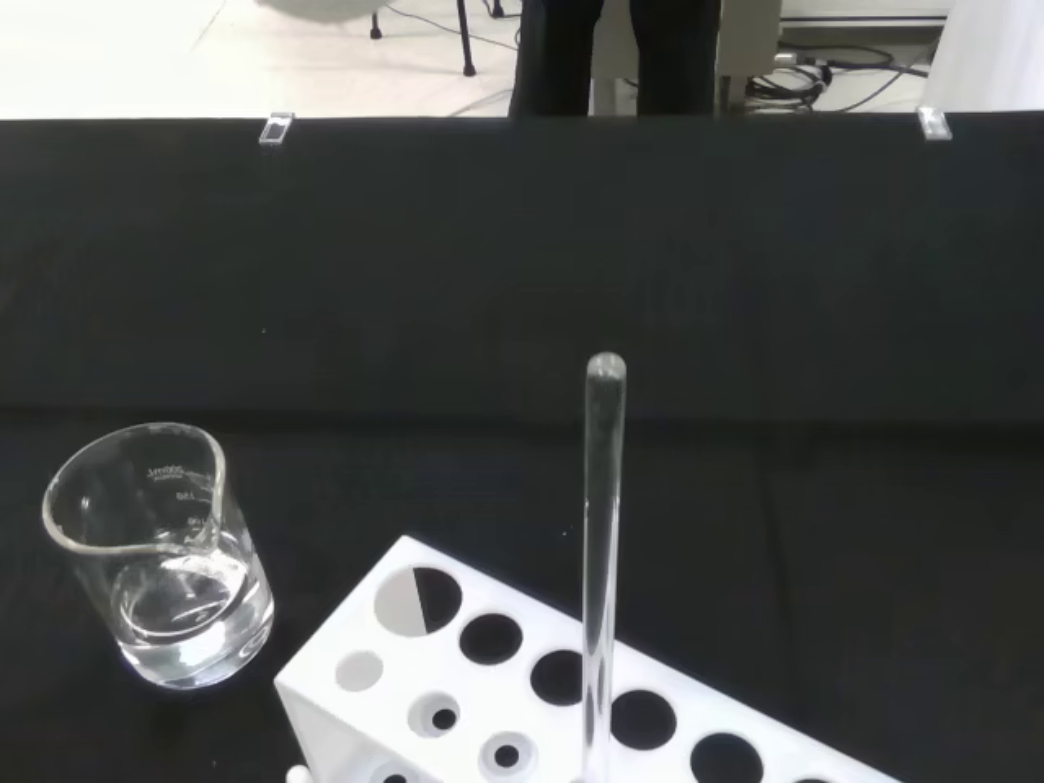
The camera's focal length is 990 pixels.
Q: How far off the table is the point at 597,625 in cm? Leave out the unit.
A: 17.1
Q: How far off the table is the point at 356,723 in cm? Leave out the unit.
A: 8.9
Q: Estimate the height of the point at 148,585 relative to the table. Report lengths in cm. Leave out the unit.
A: 6.9
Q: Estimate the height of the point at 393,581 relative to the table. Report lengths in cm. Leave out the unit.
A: 8.5
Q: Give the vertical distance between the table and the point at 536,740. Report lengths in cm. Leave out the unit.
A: 8.9
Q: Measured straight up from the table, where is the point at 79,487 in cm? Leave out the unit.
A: 8.8
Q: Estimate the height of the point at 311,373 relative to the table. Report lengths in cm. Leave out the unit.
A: 0.0
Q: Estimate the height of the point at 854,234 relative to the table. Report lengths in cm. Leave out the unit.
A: 0.0
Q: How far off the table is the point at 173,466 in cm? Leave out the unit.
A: 7.4
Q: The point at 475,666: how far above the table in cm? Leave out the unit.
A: 8.9
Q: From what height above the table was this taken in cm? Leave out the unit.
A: 37.9
